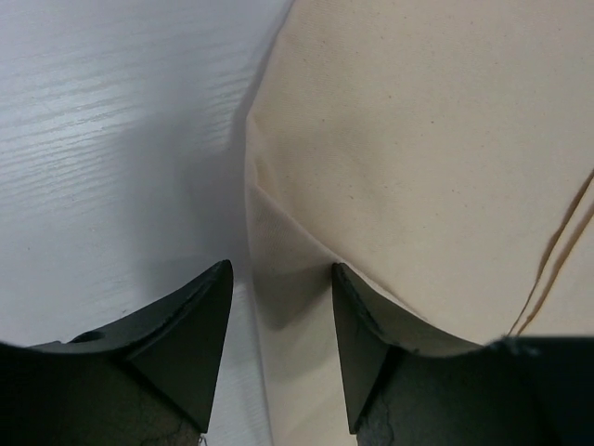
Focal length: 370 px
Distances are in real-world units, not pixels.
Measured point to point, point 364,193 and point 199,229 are 0.07 metres apart.
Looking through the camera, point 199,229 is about 0.15 metres away.
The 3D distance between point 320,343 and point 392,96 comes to 0.12 metres.
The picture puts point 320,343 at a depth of 0.18 metres.
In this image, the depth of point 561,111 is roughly 0.19 metres.
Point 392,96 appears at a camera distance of 0.16 metres.
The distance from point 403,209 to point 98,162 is 0.13 metres.
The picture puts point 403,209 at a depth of 0.17 metres.
